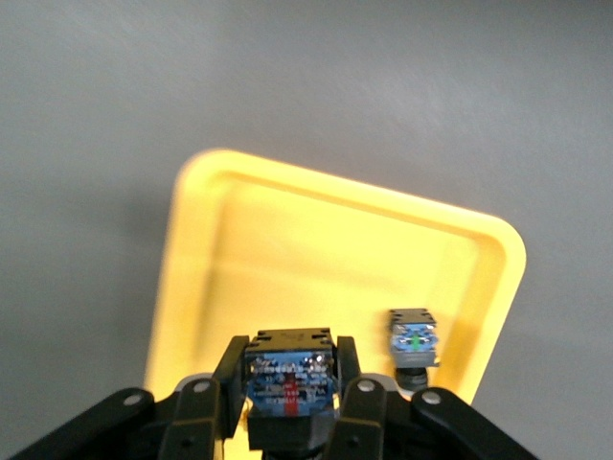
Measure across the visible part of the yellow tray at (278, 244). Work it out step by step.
Real size: about 26.5 cm
Edges: (162, 269), (502, 324)
Apparent size = sqrt((502 - 162)^2 + (324 - 269)^2) = 344 px
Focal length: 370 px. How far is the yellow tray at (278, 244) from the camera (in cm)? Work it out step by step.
Distance from the camera = focal length * real size / apparent size = 370 * 26.5 / 344 = 28.5 cm
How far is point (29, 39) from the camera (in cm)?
28.1
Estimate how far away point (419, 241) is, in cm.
30.1
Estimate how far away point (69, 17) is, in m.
0.28
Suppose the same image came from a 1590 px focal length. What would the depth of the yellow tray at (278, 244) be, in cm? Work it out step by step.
Distance from the camera = focal length * real size / apparent size = 1590 * 26.5 / 344 = 122.5 cm
